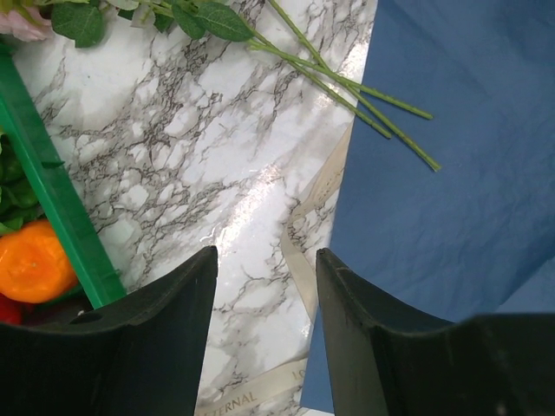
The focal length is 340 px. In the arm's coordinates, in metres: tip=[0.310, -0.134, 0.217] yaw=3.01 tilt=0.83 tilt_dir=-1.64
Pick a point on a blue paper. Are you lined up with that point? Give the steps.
Blue paper: pixel (455, 240)
Going straight down, the gripper lands at: (287, 221)
Offset right in the picture ≈ 0.169 m
Offset up in the picture ≈ -0.019 m
Picture right, in the arm's axes = (cos(yaw), sin(yaw)) = (cos(3.01), sin(3.01)) = (-0.991, 0.131)
Picture up, in the arm's axes = (-sin(yaw), cos(yaw)) = (-0.131, -0.991)
Move = offset right * picture right + offset up * picture up = 0.169 * (-0.991, 0.131) + (-0.019) * (-0.131, -0.991) = (-0.165, 0.041) m
New position = tip + move = (0.310, -0.134) + (-0.165, 0.041) = (0.145, -0.093) m
Length of the move = sqrt((-0.165)^2 + 0.041^2) = 0.170 m
Lined up (within 0.02 m)? 0.170 >= 0.02, so no
